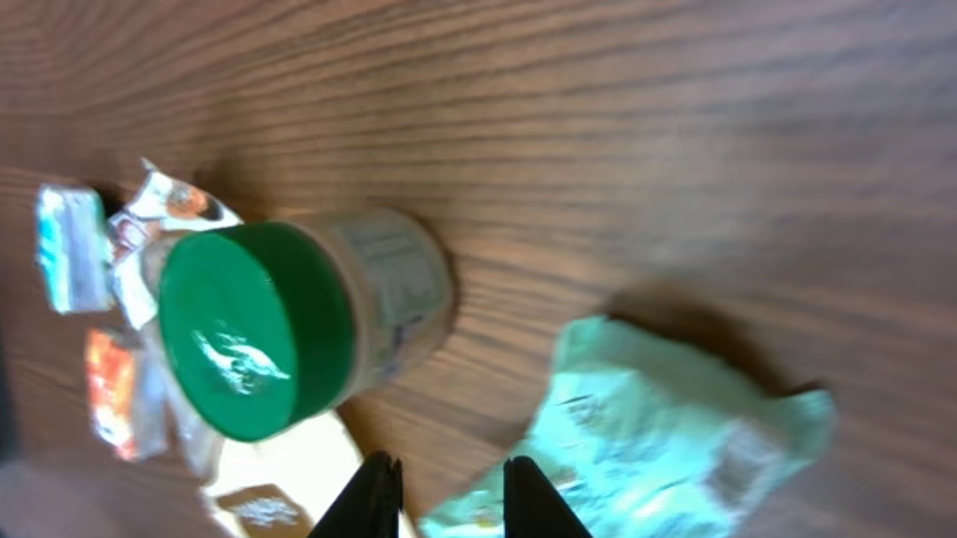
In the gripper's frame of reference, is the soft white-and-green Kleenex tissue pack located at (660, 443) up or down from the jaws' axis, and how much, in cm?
2.3 down

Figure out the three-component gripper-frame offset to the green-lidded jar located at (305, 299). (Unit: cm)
4.5 to the left, then 0.8 up, then 5.9 forward

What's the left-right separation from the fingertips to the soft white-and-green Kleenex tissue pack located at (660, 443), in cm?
5.1 to the right

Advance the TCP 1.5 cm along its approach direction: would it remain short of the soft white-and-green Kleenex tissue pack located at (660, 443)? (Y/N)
Y

